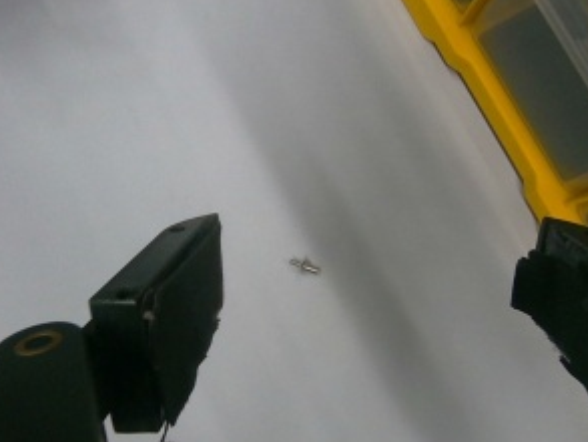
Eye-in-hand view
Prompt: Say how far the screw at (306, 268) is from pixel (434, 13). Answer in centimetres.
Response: Close to 16.9 centimetres.

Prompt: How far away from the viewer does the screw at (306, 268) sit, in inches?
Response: Somewhere near 10.0 inches.

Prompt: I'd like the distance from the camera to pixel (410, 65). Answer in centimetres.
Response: Roughly 27.1 centimetres from the viewpoint.

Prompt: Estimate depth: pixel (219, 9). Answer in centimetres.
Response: It's roughly 27.4 centimetres from the lens.

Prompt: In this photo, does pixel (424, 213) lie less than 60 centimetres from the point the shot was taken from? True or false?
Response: True

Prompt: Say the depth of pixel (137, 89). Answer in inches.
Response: 10.5 inches.

